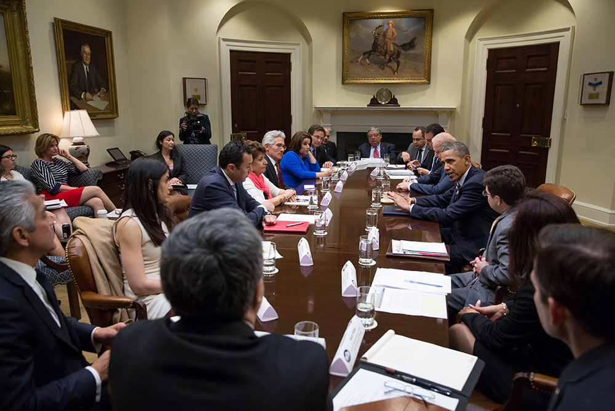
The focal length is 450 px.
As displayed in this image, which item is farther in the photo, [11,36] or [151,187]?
[11,36]

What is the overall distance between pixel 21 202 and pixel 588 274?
5.19ft

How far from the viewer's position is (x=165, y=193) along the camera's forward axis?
7.45 ft

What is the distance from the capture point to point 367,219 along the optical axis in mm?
2898

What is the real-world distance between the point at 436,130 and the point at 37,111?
16.3ft

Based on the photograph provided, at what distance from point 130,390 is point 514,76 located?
8.03 m

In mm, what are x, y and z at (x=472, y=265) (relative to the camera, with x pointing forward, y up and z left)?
(3021, -401, -1100)

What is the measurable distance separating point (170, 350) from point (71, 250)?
1.45m

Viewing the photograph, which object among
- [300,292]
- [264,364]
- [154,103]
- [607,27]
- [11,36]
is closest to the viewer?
[264,364]

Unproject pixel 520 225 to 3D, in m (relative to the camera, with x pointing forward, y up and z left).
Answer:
(1.86, -0.08, -0.87)

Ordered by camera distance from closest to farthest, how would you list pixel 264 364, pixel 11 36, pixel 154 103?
1. pixel 264 364
2. pixel 11 36
3. pixel 154 103

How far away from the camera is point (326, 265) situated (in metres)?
2.29

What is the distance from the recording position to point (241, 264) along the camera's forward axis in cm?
91

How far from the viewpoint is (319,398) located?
922mm

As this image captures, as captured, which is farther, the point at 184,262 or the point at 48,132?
the point at 48,132

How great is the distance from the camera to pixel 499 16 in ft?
25.1

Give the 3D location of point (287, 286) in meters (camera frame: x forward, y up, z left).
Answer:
(2.01, -0.36, 0.09)

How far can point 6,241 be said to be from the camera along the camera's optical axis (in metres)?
1.40

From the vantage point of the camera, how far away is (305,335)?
1440 millimetres

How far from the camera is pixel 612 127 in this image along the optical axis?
600 centimetres

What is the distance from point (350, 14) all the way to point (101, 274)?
7.26 metres

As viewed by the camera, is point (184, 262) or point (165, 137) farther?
point (165, 137)

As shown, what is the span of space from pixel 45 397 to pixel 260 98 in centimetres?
746
